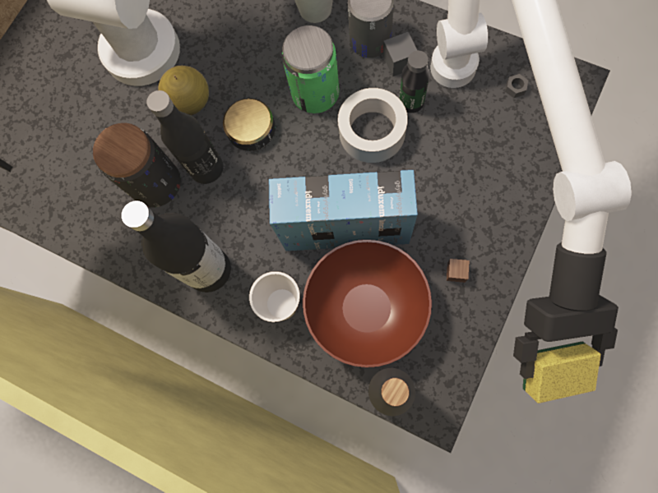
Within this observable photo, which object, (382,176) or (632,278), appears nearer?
(382,176)

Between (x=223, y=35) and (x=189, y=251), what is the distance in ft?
1.618

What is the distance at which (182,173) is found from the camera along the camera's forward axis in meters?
0.970

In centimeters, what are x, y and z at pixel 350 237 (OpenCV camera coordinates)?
(3.3, -1.4, 85.6)

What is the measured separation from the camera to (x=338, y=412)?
5.031 ft

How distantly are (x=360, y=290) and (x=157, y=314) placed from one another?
3.034ft

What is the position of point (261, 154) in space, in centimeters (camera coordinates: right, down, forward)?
(-11.6, -15.8, 96.9)

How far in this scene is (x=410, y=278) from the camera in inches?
33.94

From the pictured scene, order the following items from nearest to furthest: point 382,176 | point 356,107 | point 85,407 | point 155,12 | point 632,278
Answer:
1. point 85,407
2. point 382,176
3. point 356,107
4. point 155,12
5. point 632,278

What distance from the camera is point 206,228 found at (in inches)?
37.10

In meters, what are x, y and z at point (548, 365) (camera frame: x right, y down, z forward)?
(0.279, 0.151, 0.720)

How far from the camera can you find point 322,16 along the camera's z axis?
1010 mm

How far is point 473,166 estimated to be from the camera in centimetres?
93.9

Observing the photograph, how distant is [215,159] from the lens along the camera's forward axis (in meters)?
0.921

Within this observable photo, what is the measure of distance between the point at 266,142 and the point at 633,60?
4.432 feet

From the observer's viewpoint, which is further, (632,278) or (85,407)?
(632,278)

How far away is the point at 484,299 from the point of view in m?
0.884

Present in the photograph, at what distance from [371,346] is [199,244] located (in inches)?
11.97

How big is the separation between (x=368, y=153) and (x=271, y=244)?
0.714 ft

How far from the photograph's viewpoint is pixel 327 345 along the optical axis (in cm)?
83.3

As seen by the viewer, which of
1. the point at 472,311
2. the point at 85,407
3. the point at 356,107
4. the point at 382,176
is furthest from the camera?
the point at 356,107

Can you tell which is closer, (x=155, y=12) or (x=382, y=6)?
(x=382, y=6)

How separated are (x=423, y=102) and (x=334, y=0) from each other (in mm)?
269
